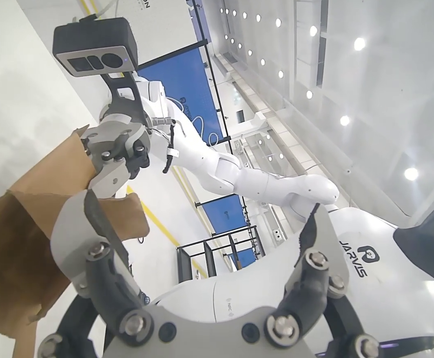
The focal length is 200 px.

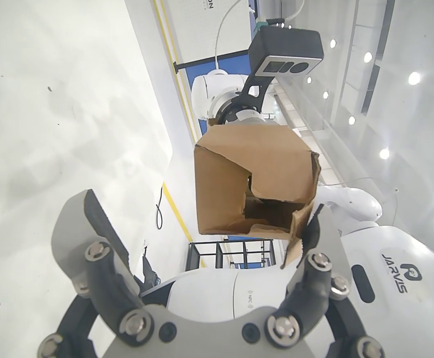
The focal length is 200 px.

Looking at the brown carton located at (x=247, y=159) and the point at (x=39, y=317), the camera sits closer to the brown carton located at (x=247, y=159).
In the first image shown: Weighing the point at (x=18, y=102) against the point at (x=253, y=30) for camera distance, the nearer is the point at (x=18, y=102).
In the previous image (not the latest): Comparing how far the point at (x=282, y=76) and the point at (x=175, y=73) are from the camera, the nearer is the point at (x=175, y=73).
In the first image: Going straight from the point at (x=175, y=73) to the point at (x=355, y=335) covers 3.1 m.
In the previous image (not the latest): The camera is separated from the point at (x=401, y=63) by 3.0 m.
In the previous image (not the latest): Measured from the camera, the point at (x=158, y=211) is 2.3 m away.
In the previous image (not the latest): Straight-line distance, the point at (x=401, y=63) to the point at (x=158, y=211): 4.3 m.
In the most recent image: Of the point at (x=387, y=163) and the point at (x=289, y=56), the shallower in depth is the point at (x=289, y=56).
